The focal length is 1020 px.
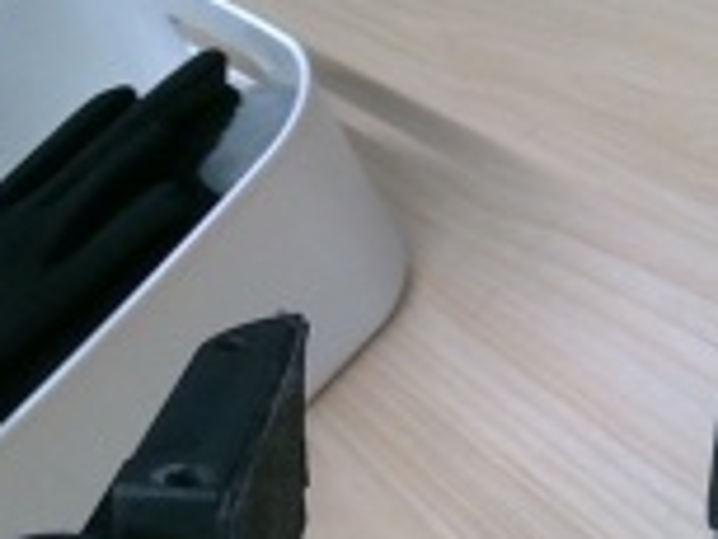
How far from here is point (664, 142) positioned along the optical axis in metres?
0.348

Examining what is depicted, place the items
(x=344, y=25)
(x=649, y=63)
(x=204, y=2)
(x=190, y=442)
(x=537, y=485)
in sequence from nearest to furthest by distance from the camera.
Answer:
(x=190, y=442), (x=537, y=485), (x=204, y=2), (x=649, y=63), (x=344, y=25)

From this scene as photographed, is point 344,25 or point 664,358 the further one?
point 344,25

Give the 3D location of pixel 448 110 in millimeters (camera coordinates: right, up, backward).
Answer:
(36, 63, -406)

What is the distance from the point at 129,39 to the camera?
42.6 centimetres

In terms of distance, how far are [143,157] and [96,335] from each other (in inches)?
2.45

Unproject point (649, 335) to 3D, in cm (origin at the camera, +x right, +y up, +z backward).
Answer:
(8.9, -2.0, -30.5)

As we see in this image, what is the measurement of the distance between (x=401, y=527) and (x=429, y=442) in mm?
29

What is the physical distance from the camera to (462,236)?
1.186 ft

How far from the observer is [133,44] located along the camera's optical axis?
1.402 ft

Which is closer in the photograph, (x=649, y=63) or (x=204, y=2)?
(x=204, y=2)

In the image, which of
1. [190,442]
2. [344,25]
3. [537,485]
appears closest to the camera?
[190,442]

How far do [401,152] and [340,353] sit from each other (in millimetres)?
102

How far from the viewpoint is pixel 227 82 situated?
345 millimetres

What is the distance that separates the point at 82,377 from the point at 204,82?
112 mm

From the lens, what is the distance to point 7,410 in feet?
0.895

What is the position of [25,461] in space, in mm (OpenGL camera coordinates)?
(-86, -50, -266)

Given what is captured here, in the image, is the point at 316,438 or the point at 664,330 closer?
the point at 664,330

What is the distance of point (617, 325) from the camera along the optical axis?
312mm

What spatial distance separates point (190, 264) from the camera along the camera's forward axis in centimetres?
27.2

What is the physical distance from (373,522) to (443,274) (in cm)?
9.3

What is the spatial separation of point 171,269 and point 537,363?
0.119m

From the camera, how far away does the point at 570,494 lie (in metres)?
0.285
